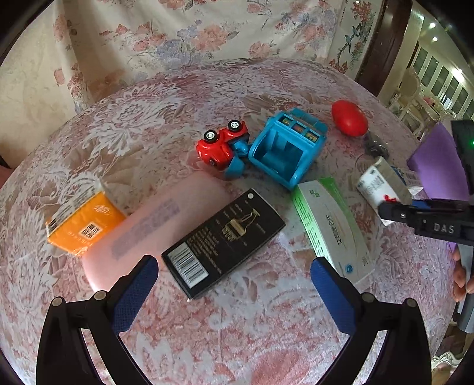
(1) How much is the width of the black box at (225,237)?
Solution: 1.5 inches
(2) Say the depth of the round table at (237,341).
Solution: 4.5 inches
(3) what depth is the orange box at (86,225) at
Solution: 4.6 inches
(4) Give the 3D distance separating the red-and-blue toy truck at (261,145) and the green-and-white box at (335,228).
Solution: 4.0 inches
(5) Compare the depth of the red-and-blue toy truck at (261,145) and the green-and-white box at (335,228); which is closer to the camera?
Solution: the green-and-white box
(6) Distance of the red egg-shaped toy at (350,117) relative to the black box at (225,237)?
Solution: 9.4 inches
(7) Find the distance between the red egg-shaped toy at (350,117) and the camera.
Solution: 7.9 inches
